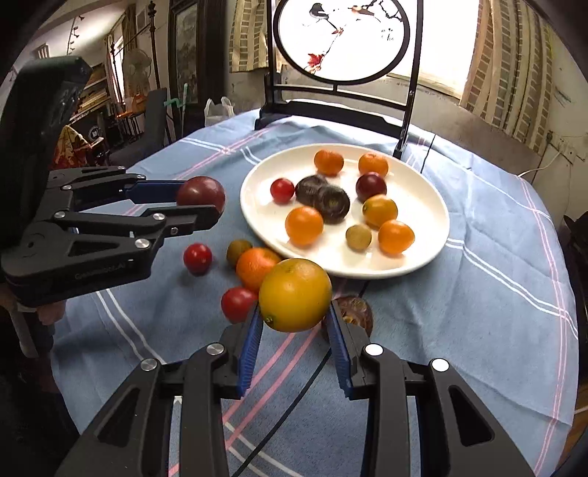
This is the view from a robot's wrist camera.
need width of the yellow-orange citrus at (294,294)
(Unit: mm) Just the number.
36
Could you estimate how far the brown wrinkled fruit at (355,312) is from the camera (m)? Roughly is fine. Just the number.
0.16
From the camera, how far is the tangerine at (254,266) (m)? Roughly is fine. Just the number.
0.19
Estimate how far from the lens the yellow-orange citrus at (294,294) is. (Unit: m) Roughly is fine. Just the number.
0.10
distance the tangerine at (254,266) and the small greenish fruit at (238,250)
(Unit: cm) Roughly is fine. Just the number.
3
